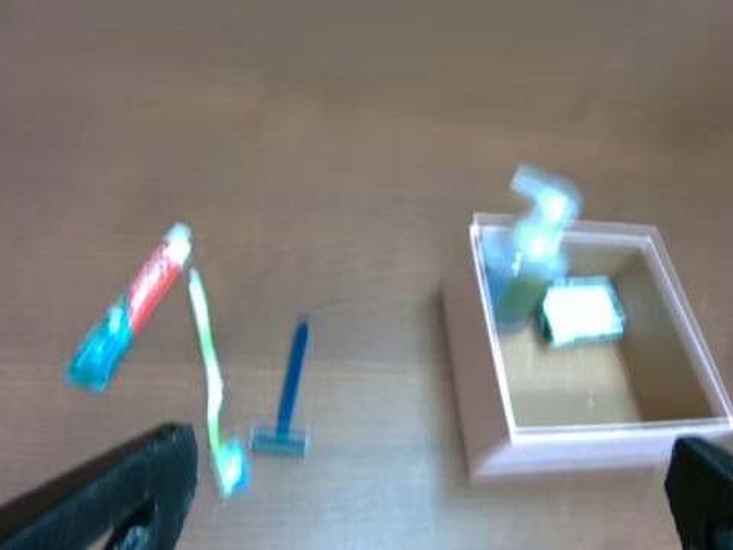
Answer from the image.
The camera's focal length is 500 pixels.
### State the lateral offset of the bottle located at (524, 257) with respect to the gripper tips.
3.1 inches right.

### Guess how far the toothpaste located at (113, 333) is from the lens.
About 15.6 inches.

### What lateral offset separates the toothpaste located at (113, 333) from the gripper's fingertips?
10.0 inches left.

